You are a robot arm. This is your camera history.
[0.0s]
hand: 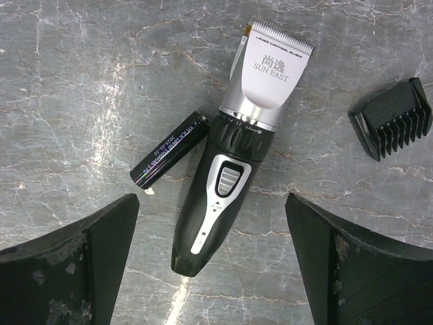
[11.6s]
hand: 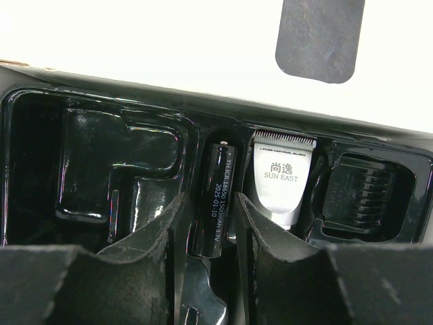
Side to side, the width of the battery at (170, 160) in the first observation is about 18 millimeters.
